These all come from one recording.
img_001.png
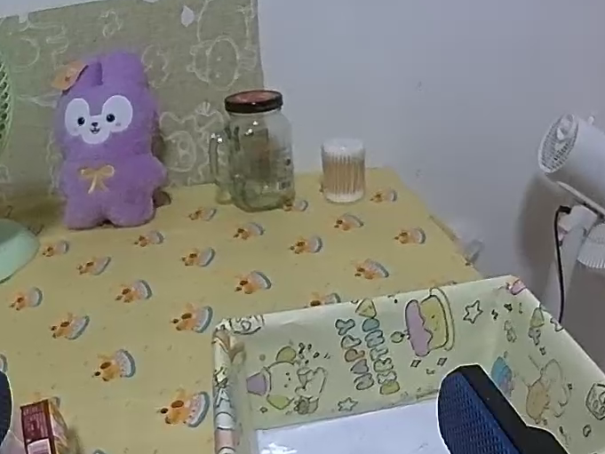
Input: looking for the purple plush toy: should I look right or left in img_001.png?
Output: left
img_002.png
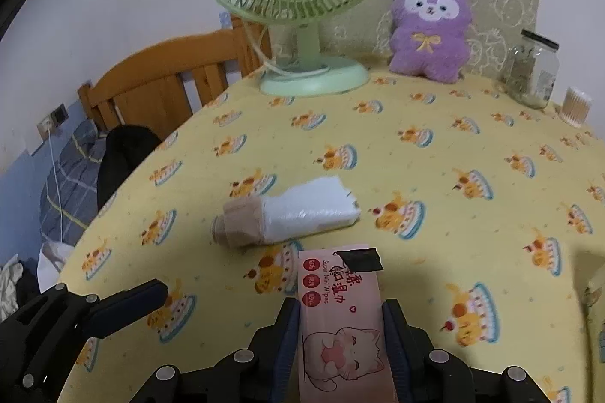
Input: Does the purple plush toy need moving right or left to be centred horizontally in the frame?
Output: left
